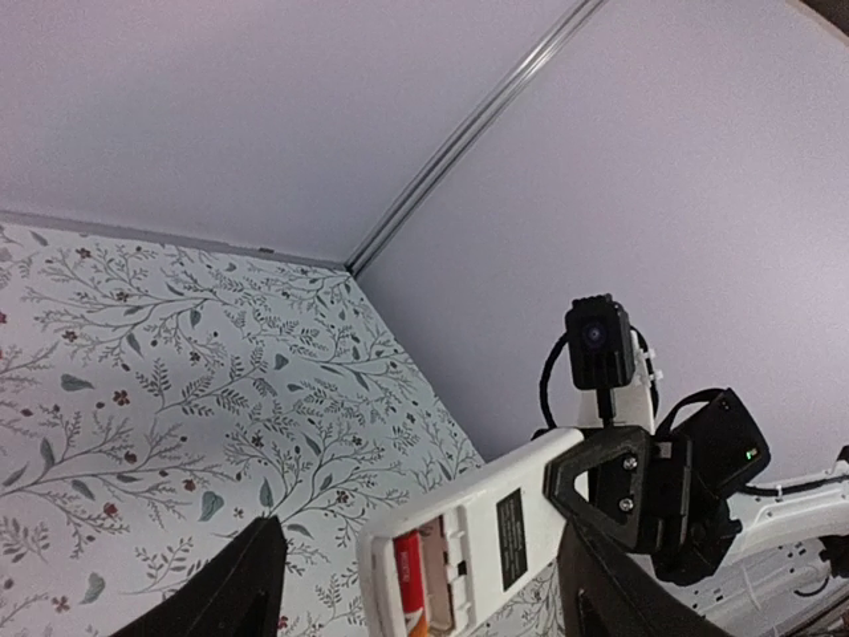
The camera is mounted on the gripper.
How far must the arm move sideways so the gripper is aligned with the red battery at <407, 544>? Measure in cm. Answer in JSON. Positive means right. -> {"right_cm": -0.4}
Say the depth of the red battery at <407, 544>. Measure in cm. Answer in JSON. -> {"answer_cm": 11.4}
